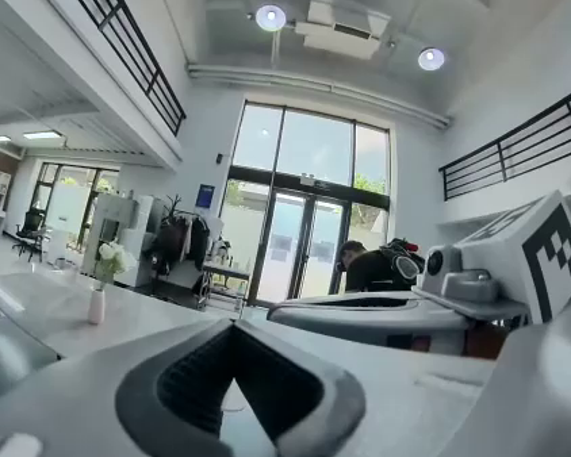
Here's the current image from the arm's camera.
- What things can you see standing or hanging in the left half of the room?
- There is a vase of white flowers, a rack of hanging clothes, an office chair, pale cabinets, a shelf cart and a blue sign on the wall.
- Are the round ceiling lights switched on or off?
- The round ceiling lights are switched on.
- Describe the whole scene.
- This is a bright, high-ceilinged indoor space with white walls, tall windows and upper levels edged by black railings. A person in dark clothing is bending down near the windows, behind some grey and white equipment. Part of a gripper fills the foreground, over a pale tabletop.
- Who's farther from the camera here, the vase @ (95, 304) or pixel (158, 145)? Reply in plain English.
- When the vase @ (95, 304) and pixel (158, 145) are compared by camera distance, the farther is pixel (158, 145).
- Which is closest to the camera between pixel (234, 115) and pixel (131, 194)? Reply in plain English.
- Weighing pixel (234, 115) against pixel (131, 194) for camera distance, the nearer is pixel (131, 194).
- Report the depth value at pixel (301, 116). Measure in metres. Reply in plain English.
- The z-distance from the camera to pixel (301, 116) is 4.40 m.
